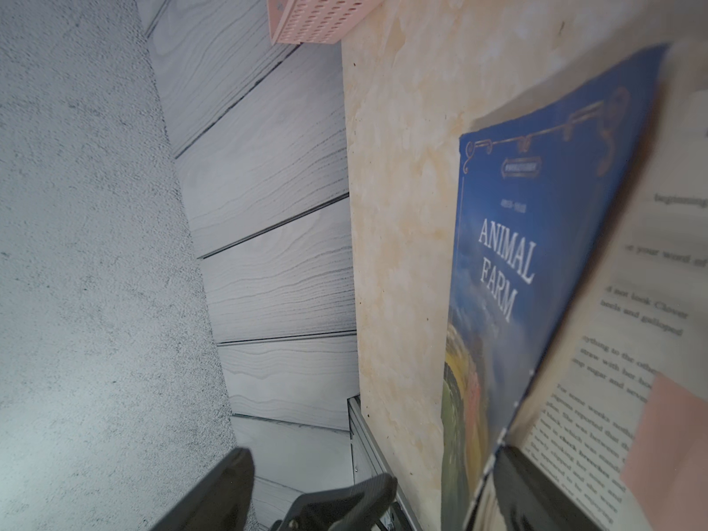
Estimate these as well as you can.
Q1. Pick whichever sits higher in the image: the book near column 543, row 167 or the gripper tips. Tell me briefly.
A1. In the image, the book near column 543, row 167 appears higher than the gripper tips.

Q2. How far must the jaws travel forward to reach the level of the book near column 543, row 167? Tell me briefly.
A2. Still 8.9cm.

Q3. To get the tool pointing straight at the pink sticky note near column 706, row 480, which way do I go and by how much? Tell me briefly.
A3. It needs 11.3cm to the right and 1.8cm down.

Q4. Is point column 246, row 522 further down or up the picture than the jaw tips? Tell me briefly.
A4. Point column 246, row 522 is further down in the picture.

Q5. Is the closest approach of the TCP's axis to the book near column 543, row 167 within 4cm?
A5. nope

